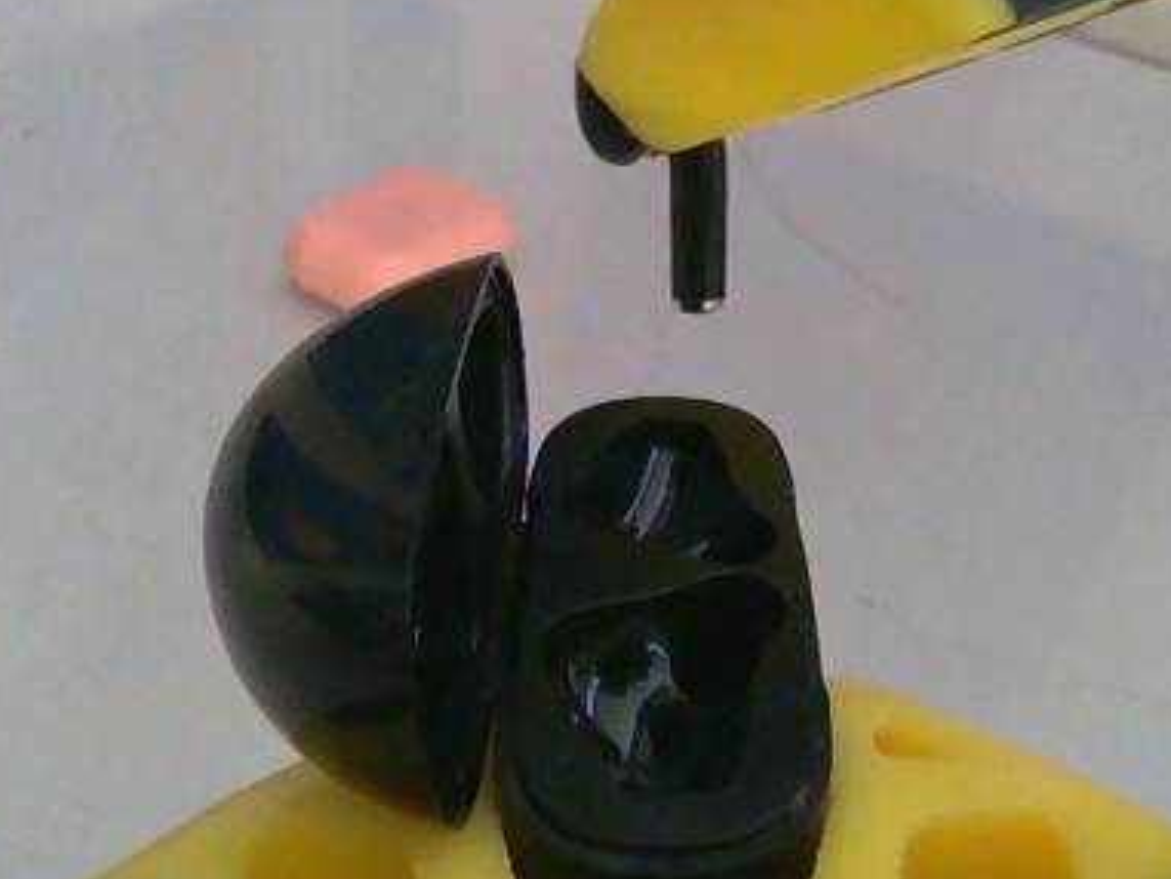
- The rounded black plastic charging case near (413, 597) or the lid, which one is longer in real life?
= rounded black plastic charging case
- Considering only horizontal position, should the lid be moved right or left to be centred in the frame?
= right
